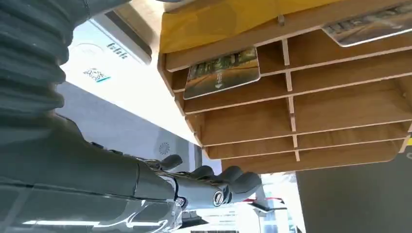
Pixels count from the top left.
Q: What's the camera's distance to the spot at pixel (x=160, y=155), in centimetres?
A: About 150.6 centimetres.
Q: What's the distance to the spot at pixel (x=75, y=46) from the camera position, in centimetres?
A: About 19.7 centimetres.
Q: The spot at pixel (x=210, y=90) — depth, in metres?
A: About 0.141 metres.
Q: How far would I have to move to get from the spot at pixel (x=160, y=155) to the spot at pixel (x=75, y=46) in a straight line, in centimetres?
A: About 136.7 centimetres.
